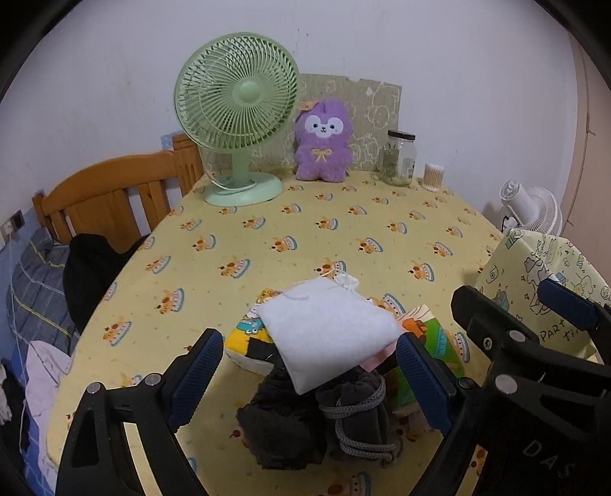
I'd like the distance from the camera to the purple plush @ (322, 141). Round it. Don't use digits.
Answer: forty-nine centimetres
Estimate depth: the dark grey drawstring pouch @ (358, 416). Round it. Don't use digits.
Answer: eleven centimetres
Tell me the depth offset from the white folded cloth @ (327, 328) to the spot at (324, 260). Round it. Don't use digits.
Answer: sixteen centimetres
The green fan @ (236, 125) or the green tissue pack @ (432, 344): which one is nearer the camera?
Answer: the green tissue pack
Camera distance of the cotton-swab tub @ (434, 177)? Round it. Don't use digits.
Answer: fifty-three centimetres
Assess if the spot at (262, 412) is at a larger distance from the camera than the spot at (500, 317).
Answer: yep
